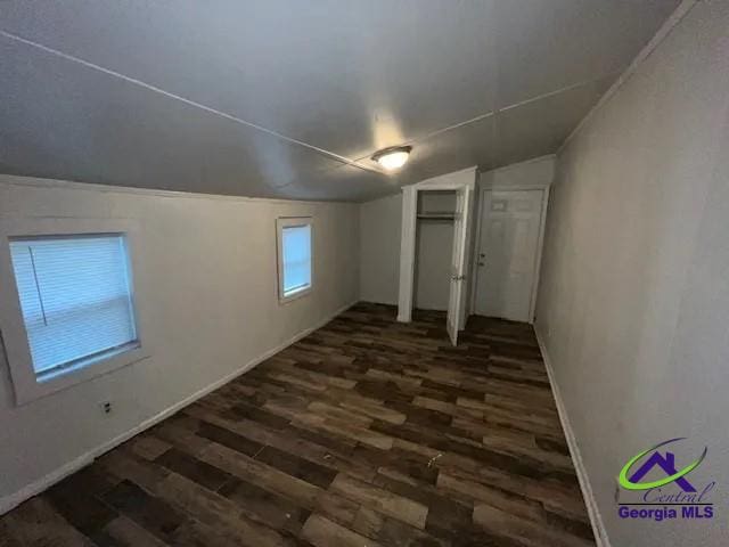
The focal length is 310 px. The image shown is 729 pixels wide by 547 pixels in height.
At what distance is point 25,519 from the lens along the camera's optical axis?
159 centimetres

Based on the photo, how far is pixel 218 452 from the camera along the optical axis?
2082 millimetres

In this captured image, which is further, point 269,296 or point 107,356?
point 269,296

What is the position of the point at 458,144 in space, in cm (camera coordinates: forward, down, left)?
(264, -111, -81)

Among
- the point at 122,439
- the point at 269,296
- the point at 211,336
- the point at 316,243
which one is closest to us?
the point at 122,439

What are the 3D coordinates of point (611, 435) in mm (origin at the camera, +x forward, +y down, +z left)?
(1530, 809, -1228)

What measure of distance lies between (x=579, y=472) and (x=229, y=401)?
2598mm

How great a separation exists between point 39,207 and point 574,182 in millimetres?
3831

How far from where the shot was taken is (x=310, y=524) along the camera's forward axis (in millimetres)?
1605

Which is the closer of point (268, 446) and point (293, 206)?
point (268, 446)

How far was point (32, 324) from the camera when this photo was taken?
1705 mm

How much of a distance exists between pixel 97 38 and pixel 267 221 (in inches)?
97.9

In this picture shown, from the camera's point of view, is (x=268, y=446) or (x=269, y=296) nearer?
(x=268, y=446)

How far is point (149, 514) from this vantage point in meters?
1.64

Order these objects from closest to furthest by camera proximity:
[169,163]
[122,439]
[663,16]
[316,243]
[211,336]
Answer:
1. [663,16]
2. [169,163]
3. [122,439]
4. [211,336]
5. [316,243]

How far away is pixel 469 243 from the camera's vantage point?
3906 millimetres

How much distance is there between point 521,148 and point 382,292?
3.06 meters

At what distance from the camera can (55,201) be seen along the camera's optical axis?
1.71 meters

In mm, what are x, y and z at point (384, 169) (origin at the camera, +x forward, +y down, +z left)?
(3070, -1042, -199)

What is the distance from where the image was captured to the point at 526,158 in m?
4.10

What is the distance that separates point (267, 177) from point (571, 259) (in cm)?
259

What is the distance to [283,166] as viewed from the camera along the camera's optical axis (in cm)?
224

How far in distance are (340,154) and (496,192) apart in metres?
3.00
